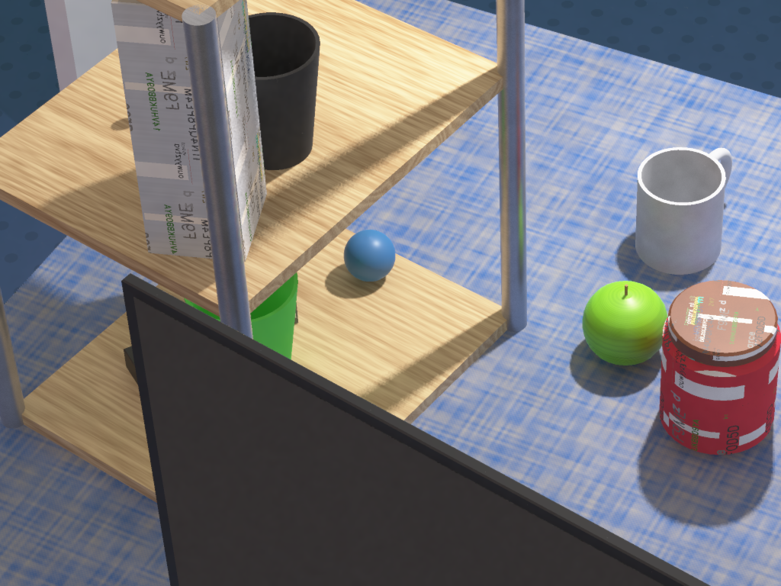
How far does the ball at (369,255) lie from the point of view of this shot? 2.06 meters
Camera-to-box at (175,127) range? 1.67 meters
depth from camera for the mug at (681,208) 2.05 meters
Quick one: depth of the jar at (719,367)? 1.89 meters
Estimate the real-world distance between the jar at (719,367) and the spot at pixel (630,344). 0.12 meters
depth of the spot at pixel (268,201) 1.79 meters
Say the depth of the spot at pixel (500,69). 1.88 meters
Give me the depth of the spot at pixel (574,281). 2.10 meters
